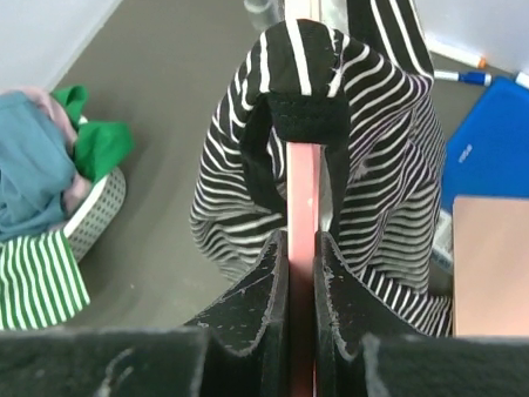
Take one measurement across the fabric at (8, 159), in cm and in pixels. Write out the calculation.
Real size ≈ 17.0 cm
Opposite edges: (8, 94), (8, 239)
Apparent size = 239 − 94 = 145 px
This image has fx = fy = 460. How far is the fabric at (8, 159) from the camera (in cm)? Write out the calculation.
Depth = focal length × real size ÷ apparent size = 460 × 17.0 ÷ 145 = 53.9 cm
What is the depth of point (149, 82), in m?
0.69
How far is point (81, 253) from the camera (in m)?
0.59
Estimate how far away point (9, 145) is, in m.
0.51
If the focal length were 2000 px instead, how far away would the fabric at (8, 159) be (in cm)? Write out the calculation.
Depth = focal length × real size ÷ apparent size = 2000 × 17.0 ÷ 145 = 234.5 cm
